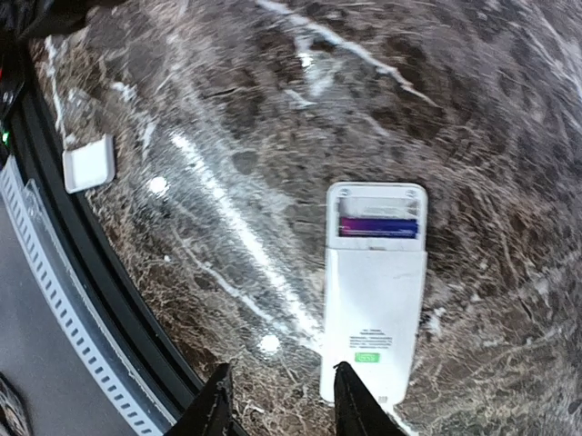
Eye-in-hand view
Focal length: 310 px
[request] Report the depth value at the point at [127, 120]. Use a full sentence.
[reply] Relative to the camera, the point at [127, 120] sits at a depth of 8.2 in.
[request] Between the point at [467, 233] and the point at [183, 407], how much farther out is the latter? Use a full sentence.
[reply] Seen from the camera, the point at [183, 407] lies further off than the point at [467, 233] by about 2.4 in.
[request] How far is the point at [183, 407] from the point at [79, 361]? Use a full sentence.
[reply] The distance from the point at [183, 407] to the point at [79, 361] is 4.9 in.
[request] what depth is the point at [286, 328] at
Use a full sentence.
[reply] In camera coordinates, the point at [286, 328] has a depth of 7.6 in.
